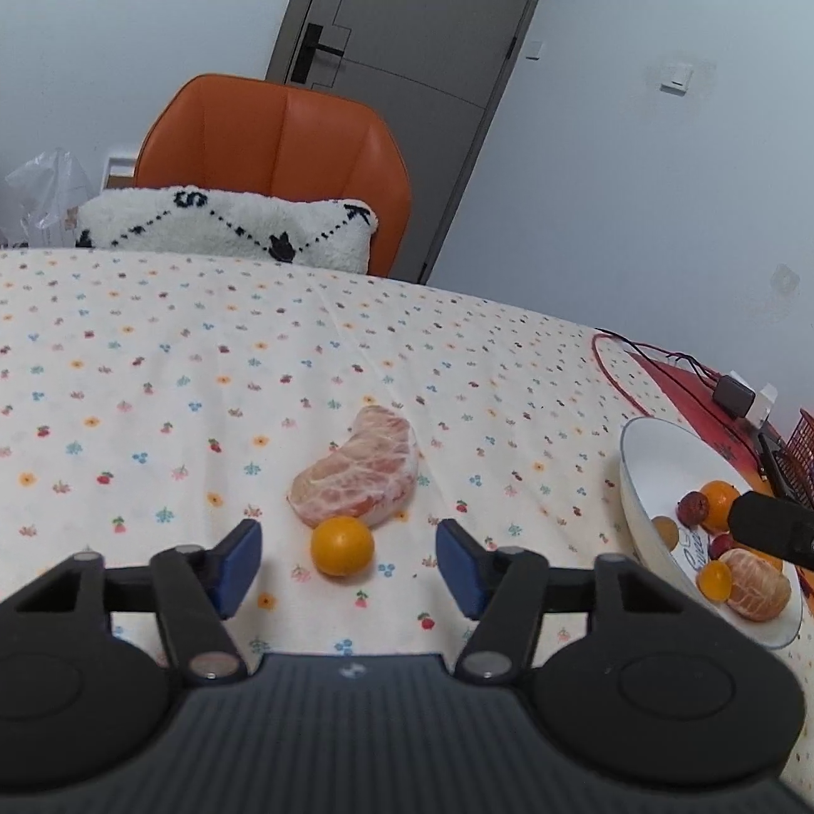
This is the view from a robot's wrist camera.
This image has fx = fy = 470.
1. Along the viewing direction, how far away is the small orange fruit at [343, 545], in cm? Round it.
17 cm
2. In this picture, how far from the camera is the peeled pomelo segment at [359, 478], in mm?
206 mm
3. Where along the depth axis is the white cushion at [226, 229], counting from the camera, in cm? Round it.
62 cm
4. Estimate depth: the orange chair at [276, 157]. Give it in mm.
722 mm
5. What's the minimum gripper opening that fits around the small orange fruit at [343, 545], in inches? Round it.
1 in
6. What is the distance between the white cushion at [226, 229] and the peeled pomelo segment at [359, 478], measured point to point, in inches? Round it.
21 in
